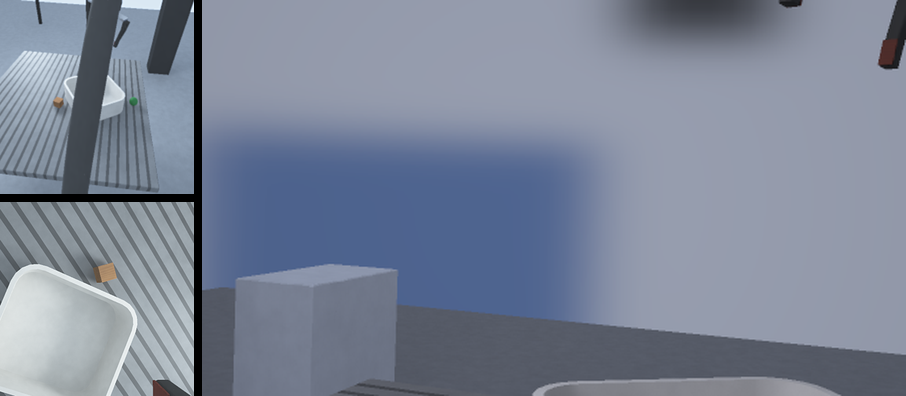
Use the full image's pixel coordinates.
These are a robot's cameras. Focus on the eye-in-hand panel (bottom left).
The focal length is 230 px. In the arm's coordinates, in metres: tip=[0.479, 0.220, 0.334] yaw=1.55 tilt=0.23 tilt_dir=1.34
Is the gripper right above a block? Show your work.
Block: pixel (105, 273)
Going straight down, the gripper lands at: (27, 315)
Offset right in the picture ≈ 0.151 m
Offset up in the picture ≈ 0.081 m
Picture right, in the arm's axes = (cos(yaw), sin(yaw)) = (cos(1.55), sin(1.55)) = (0.021, 1.000)
Picture up, in the arm's axes = (-sin(yaw), cos(yaw)) = (-1.000, 0.021)
Move = offset right × picture right + offset up × picture up = 0.151 × (0.021, 1.000) + 0.081 × (-1.000, 0.021) = (-0.078, 0.153) m
Target = tip + move = (0.479, 0.220) + (-0.078, 0.153) = (0.401, 0.373) m
Length of the move = √((-0.078)² + 0.153²) = 0.172 m
Lined up (within 0.02 m)? 0.172 ≥ 0.02, so no
